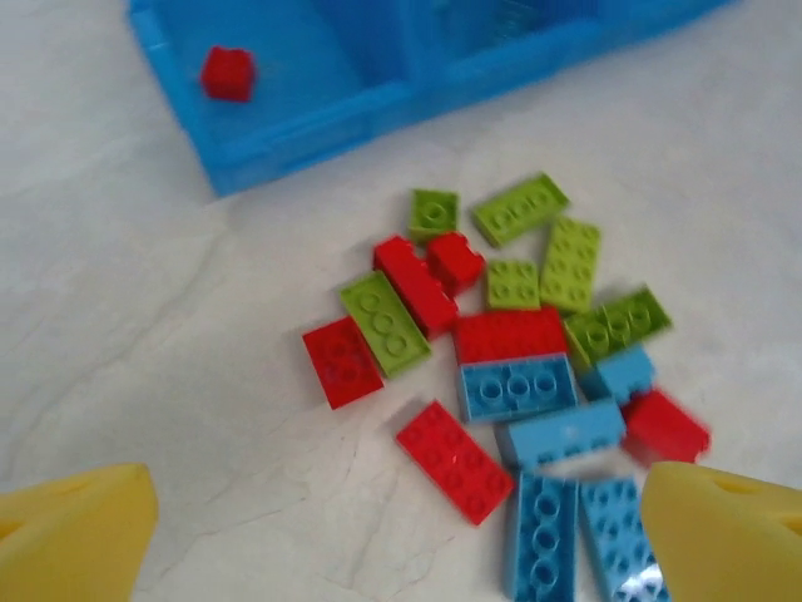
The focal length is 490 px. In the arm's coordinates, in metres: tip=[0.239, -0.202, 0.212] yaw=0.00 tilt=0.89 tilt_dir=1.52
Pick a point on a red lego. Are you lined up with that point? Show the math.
Red lego: at (439, 444)
Spot straight below the gripper: (376, 515)
Error right in the image: about 0.034 m
Error up in the image: about 0.035 m
Image right, in the arm's axes = (cos(yaw), sin(yaw)) = (cos(0.00), sin(0.00)) = (1.000, 0.000)
Image up, in the arm's axes = (-sin(yaw), cos(yaw)) = (0.000, 1.000)
Move = error right * image right + error up * image up = 0.034 * (1.000, 0.000) + 0.035 * (0.000, 1.000) = (0.034, 0.035) m
Target = tip + move = (0.239, -0.202) + (0.034, 0.035) = (0.273, -0.167) m
Distance to move = sqrt(0.034^2 + 0.035^2) = 0.049 m
Lined up (within 0.02 m)? 0.049 >= 0.02, so no
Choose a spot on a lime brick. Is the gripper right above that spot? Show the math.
Lime brick: at (396, 344)
Spot straight below the gripper: (376, 515)
Error right in the image: about 0.012 m
Error up in the image: about 0.096 m
Image right, in the arm's axes = (cos(yaw), sin(yaw)) = (cos(0.00), sin(0.00)) = (1.000, 0.000)
Image up, in the arm's axes = (-sin(yaw), cos(yaw)) = (0.000, 1.000)
Move = error right * image right + error up * image up = 0.012 * (1.000, 0.000) + 0.096 * (0.000, 1.000) = (0.012, 0.096) m
Target = tip + move = (0.239, -0.202) + (0.012, 0.096) = (0.251, -0.106) m
Distance to move = sqrt(0.012^2 + 0.096^2) = 0.097 m
Lined up (within 0.02 m)? 0.097 >= 0.02, so no
